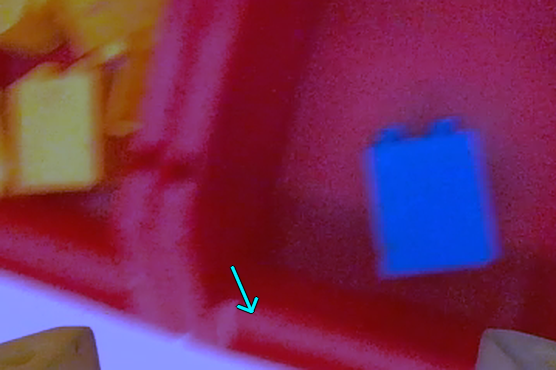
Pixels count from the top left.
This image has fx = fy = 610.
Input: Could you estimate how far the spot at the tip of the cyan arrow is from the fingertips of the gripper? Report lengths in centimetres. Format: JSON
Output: {"estimate_cm": 8.3}
